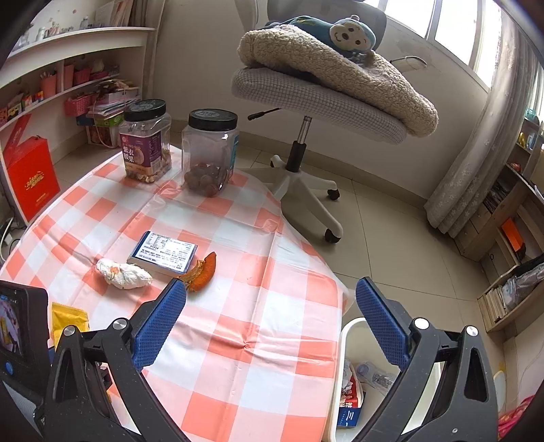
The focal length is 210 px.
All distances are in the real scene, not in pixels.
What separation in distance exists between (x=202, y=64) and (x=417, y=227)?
1.61m

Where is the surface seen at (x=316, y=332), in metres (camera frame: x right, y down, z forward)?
(0.062, 0.152, 0.258)

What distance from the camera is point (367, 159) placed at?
1.17 metres

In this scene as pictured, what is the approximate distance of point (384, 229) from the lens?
0.94 meters

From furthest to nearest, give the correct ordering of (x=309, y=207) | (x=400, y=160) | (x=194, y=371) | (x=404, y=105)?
(x=400, y=160) → (x=309, y=207) → (x=404, y=105) → (x=194, y=371)

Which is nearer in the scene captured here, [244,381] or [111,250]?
[244,381]

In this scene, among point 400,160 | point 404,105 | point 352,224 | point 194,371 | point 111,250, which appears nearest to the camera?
point 194,371

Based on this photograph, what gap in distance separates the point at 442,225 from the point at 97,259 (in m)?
1.56

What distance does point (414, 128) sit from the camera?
0.44m

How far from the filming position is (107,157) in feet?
2.90

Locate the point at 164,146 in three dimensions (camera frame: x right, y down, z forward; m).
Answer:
(-0.234, -0.164, 0.392)

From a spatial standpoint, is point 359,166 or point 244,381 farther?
point 359,166

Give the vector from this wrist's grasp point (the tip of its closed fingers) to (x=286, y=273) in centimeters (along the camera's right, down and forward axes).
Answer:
(2.1, 4.3, 19.0)

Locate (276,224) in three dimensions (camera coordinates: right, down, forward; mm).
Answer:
(9, 5, 387)

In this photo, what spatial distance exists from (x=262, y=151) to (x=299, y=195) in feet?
1.92

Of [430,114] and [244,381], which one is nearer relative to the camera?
[244,381]

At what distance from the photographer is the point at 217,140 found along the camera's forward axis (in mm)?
339

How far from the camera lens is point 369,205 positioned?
1080 millimetres

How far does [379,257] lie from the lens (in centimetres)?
79.4

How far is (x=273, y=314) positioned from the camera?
0.871 feet

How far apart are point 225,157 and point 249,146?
36.64 inches

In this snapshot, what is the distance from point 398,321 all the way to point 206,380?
8.69 inches

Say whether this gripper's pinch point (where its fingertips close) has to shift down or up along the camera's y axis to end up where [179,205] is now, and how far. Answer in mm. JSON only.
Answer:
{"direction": "up", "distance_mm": 69}

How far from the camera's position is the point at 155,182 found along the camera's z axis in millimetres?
406

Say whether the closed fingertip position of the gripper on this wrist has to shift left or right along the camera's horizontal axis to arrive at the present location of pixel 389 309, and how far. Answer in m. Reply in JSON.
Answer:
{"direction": "right", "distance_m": 0.051}

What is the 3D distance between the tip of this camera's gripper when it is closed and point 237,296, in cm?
16.7

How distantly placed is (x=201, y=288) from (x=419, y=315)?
0.80 m
